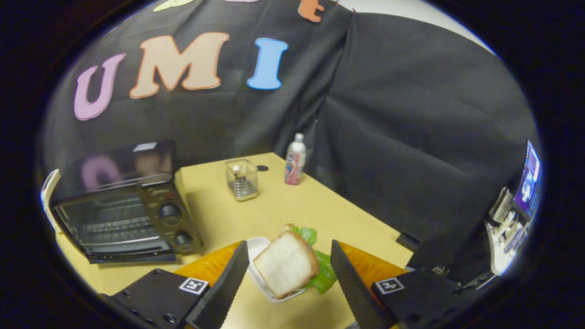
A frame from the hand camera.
closer: the surface at (361, 291) or the surface at (407, 173): The surface at (361, 291).
line length the surface at (233, 177) to the surface at (407, 173): 71.9 cm.
camera range to the surface at (226, 122): 67.6 cm.
